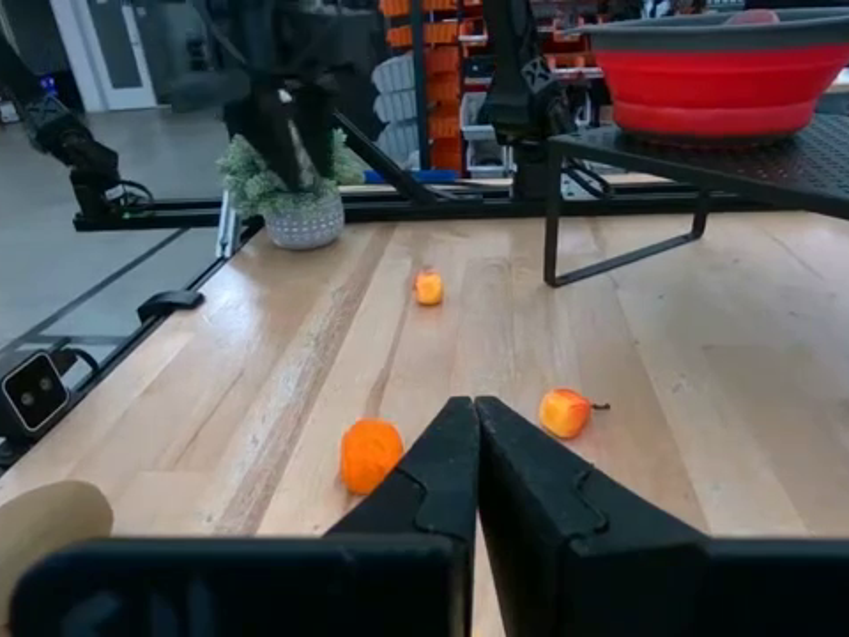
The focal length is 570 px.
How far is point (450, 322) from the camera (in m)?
0.494
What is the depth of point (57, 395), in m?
0.405
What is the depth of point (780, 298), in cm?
49.0
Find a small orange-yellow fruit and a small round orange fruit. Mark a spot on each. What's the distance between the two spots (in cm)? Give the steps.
Small orange-yellow fruit: at (566, 407), depth ~ 34.5 cm
Small round orange fruit: at (370, 443), depth ~ 32.0 cm
Difference in the image plane ~ 11.8 cm
Depth difference = 34.5 - 32.0 = 2.5 cm
Straight-line distance = sqrt(difference in the image plane**2 + depth difference**2) = sqrt(11.8**2 + 2.5**2) = 12.1 cm
